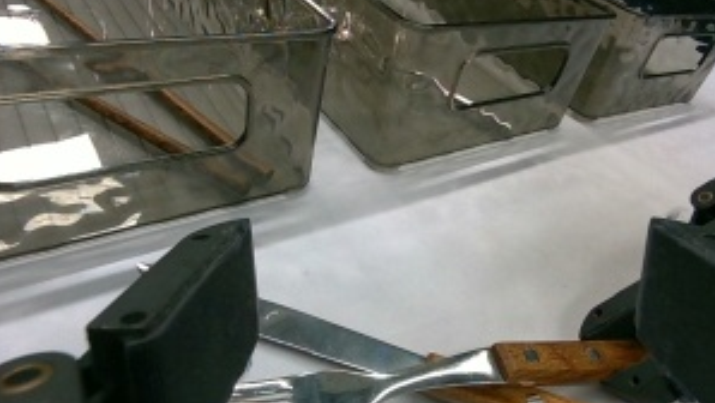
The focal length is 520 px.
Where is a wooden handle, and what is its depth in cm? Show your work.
Position in the image: (550, 361)
Edges: (568, 340), (570, 381)
Span in the image = √((570 - 568)² + (381 - 340)²) = 41 px
Actual span ≈ 1.3 cm
Depth = focal length × actual span / span in the image = 520 × 1.3 / 41 = 16.5 cm
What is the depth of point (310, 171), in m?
0.232
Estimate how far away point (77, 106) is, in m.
0.240
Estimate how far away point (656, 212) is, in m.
0.289
